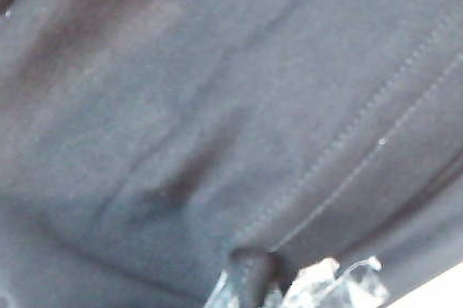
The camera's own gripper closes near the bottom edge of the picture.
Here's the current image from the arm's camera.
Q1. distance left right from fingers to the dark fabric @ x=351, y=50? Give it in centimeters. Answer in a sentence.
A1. The left/right displacement of the dark fabric @ x=351, y=50 relative to the tool tip is 2.0 cm to the right.

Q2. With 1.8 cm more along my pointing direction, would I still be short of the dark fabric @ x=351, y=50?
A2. yes

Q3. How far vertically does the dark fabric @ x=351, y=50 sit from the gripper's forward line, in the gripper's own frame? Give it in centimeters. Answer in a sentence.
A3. In the gripper frame, the vertical correction needed to align with the dark fabric @ x=351, y=50 is 3.8 cm up.

